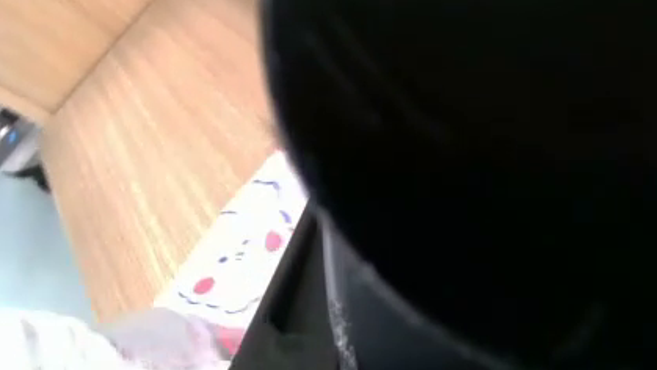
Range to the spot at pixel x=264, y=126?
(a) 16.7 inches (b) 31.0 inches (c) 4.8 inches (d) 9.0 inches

a

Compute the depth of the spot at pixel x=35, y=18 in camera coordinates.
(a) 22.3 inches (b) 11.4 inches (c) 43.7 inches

a

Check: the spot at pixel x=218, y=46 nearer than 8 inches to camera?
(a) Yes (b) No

b

